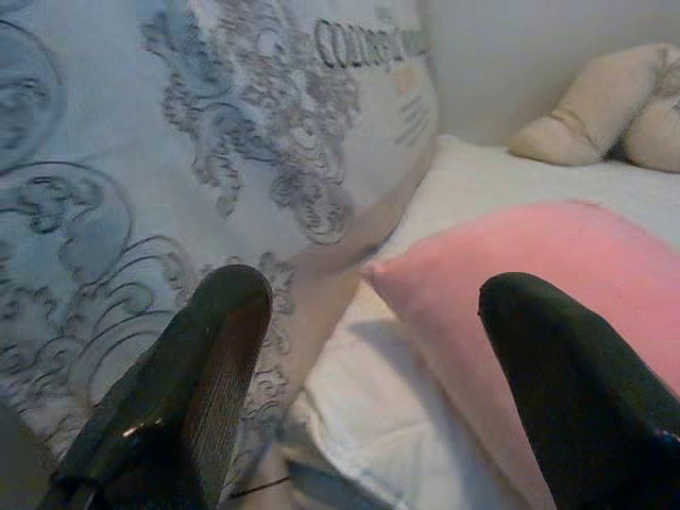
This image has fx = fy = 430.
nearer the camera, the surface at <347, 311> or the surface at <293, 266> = surface at <293, 266>
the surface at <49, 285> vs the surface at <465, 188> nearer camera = surface at <49, 285>
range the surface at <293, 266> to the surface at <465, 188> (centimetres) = 58.1
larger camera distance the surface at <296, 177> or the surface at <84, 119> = surface at <296, 177>
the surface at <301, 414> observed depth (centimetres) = 38.2
